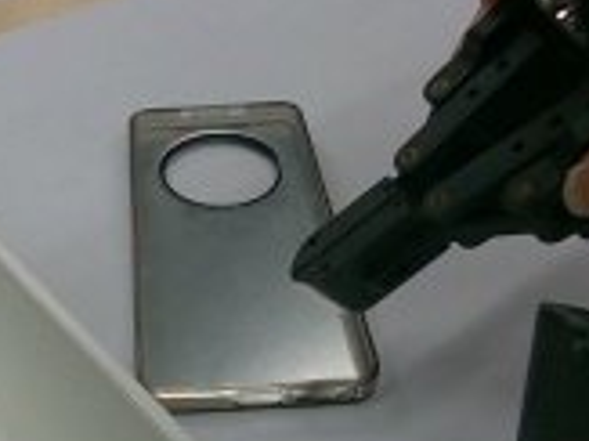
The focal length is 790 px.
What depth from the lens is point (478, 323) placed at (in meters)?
0.289

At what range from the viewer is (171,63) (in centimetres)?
42.6

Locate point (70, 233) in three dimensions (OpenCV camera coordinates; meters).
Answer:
(-0.091, 0.005, 0.310)

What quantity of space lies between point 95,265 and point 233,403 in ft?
0.279

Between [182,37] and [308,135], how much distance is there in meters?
0.122

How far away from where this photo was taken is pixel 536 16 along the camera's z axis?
22.5cm

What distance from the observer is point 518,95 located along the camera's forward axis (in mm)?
223

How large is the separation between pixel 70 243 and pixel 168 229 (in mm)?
40

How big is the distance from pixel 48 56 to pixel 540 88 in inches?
11.43

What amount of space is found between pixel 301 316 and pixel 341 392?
0.035m

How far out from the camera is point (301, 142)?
1.203 ft

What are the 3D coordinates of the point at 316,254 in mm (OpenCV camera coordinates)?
(6, 10, 237)

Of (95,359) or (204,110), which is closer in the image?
(95,359)

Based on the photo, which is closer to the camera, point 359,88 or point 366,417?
point 366,417

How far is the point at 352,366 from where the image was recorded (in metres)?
0.267

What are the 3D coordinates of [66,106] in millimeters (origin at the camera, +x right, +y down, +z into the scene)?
(-114, -57, 386)

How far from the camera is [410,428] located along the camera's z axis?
0.820 feet

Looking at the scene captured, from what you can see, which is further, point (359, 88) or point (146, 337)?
point (359, 88)

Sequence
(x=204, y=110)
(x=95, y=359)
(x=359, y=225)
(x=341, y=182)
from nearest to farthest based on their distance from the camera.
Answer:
1. (x=95, y=359)
2. (x=359, y=225)
3. (x=341, y=182)
4. (x=204, y=110)

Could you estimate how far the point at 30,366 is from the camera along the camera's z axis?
0.562ft

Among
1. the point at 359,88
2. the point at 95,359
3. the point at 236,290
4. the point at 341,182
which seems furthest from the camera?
the point at 359,88

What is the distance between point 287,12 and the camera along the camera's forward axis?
18.97 inches

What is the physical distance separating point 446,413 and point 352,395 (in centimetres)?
3.0
